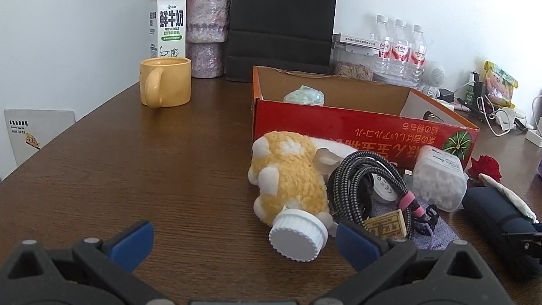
Q: How wide should I open the fingers to get around the white ribbed lid?
A: Maybe 0.039 metres.
Q: closer one? the white ribbed lid / the yellow mug
A: The white ribbed lid.
Q: Tell me the distance from the viewpoint to the milk carton.
A: I'd estimate 0.599 metres.
